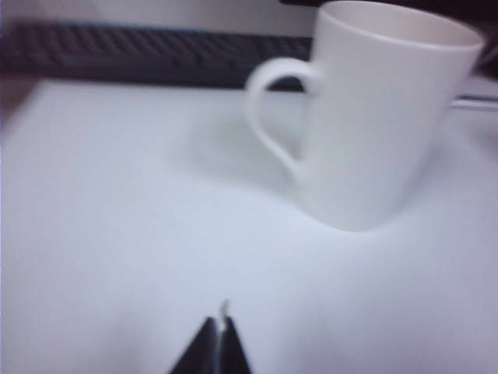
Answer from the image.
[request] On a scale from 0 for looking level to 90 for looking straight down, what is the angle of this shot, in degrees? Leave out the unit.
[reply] 39
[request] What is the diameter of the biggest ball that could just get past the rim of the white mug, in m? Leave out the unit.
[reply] 0.078
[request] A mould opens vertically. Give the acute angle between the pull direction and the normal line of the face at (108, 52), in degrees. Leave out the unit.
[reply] 1
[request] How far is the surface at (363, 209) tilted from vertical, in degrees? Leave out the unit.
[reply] 2
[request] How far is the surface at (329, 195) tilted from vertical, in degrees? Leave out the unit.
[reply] 4
